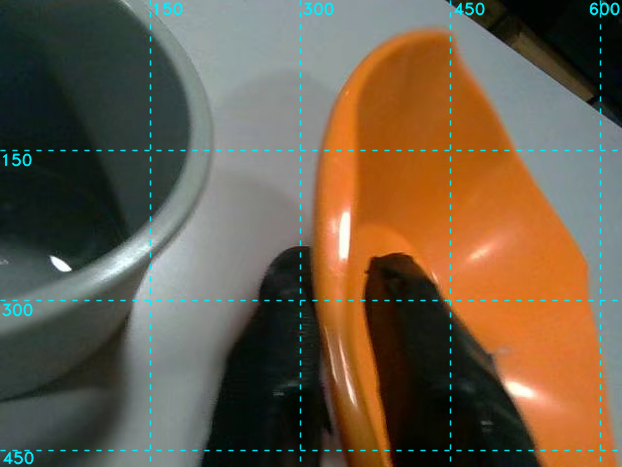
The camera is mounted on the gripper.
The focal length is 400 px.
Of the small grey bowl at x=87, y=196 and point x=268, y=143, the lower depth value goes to the small grey bowl at x=87, y=196.
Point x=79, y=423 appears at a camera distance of eleven centimetres.
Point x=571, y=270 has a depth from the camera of twenty centimetres.
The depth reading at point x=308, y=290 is seven centimetres.
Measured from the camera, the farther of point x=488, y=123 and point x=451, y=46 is point x=488, y=123.
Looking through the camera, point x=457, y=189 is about nineteen centimetres away.
